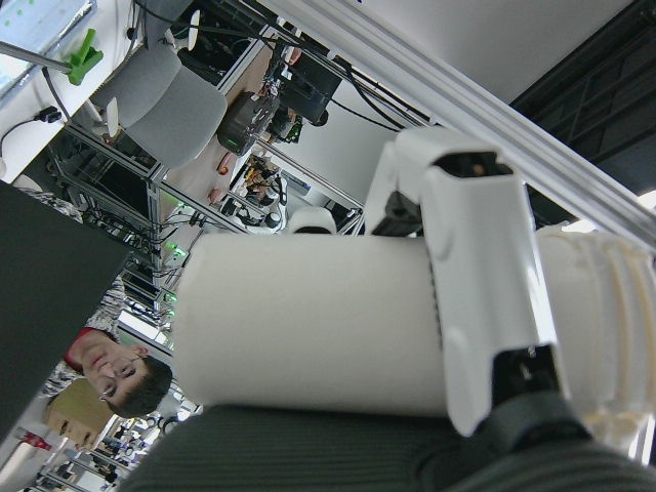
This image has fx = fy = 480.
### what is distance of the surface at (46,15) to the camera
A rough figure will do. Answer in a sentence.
The camera is separated from the surface at (46,15) by 0.78 m.

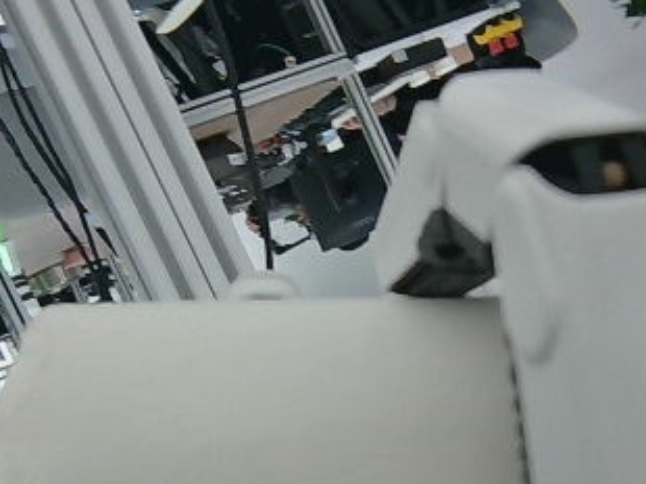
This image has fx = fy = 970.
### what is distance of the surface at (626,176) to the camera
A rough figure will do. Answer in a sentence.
The camera is separated from the surface at (626,176) by 0.09 m.

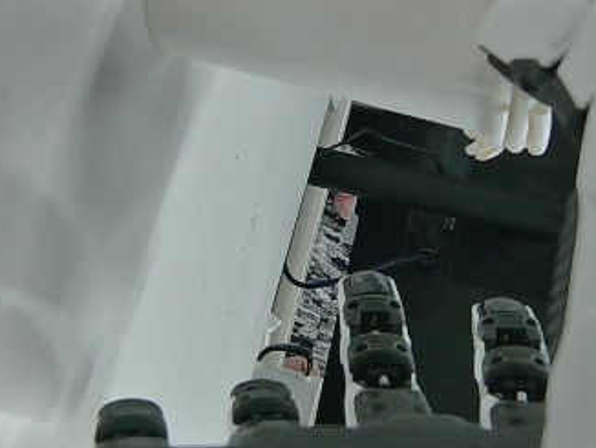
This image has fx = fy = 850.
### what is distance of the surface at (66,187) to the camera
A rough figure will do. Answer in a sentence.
The camera is separated from the surface at (66,187) by 0.22 m.

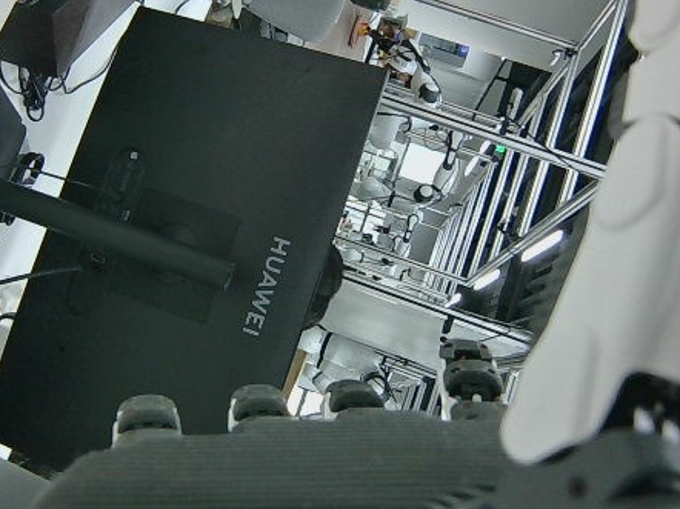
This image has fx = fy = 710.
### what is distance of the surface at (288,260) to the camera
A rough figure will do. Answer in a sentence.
The camera is separated from the surface at (288,260) by 0.75 m.

